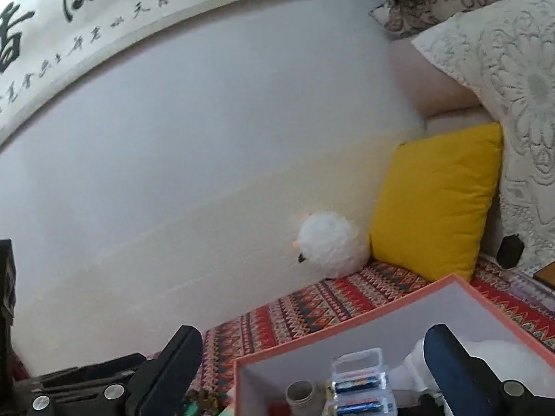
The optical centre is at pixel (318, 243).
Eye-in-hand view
where is the plush toy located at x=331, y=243 relative to the camera? answer as x, y, z in cm, using x right, y up, z forward.

(4.7, 0.7, 78.0)

